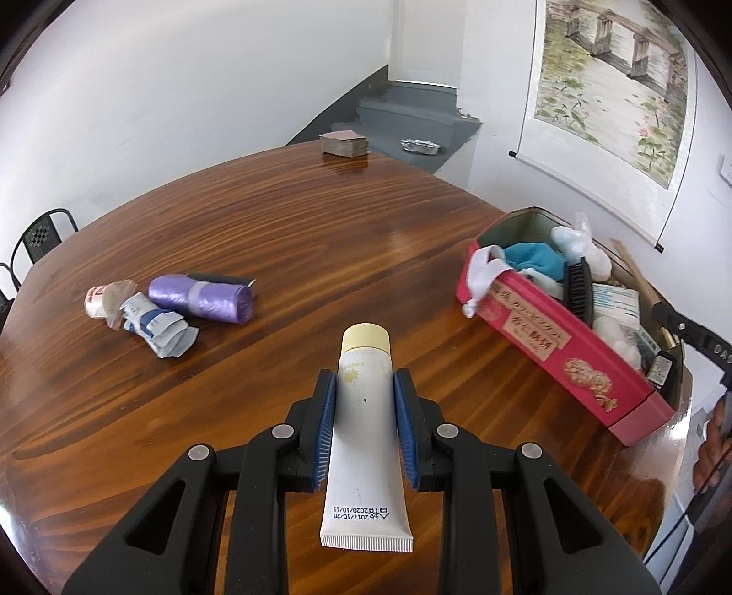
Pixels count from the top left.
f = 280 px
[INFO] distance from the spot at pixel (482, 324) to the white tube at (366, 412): 16.8cm
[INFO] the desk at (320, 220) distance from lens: 35.4cm
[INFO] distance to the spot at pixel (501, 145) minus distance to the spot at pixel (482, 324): 85.3cm
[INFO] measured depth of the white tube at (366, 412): 10.4cm
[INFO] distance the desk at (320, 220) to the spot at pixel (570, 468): 37.8cm
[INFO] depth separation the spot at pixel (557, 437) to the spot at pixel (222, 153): 128.6cm
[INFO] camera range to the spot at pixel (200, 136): 128.8cm
